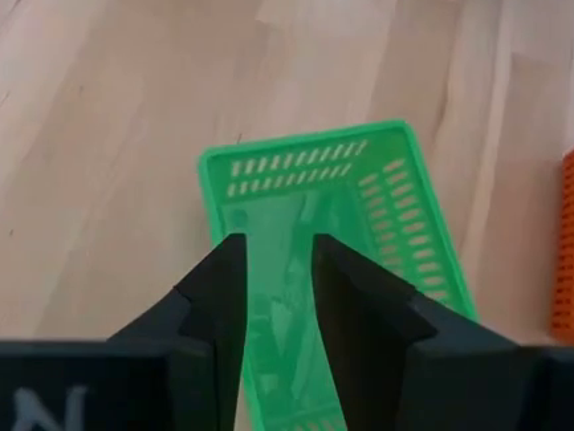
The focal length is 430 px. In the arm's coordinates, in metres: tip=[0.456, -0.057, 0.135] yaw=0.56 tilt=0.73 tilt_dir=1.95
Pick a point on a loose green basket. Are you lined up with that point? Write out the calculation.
Loose green basket: pixel (347, 212)
Where the gripper would land if lowered straight down: (212, 310)
Gap right in the image ~ 0.081 m
Gap up in the image ~ 0.058 m
Image right, in the arm's axes = (cos(yaw), sin(yaw)) = (cos(0.56), sin(0.56)) = (0.847, 0.531)
Image up, in the arm's axes = (-sin(yaw), cos(yaw)) = (-0.531, 0.847)
Move = gap right * image right + gap up * image up = 0.081 * (0.847, 0.531) + 0.058 * (-0.531, 0.847) = (0.038, 0.092) m
Goal = tip + move = (0.456, -0.057) + (0.038, 0.092) = (0.494, 0.035) m
Distance to move = sqrt(0.038**2 + 0.092**2) = 0.100 m
Lined up (within 0.02 m)? 0.100 >= 0.02, so no
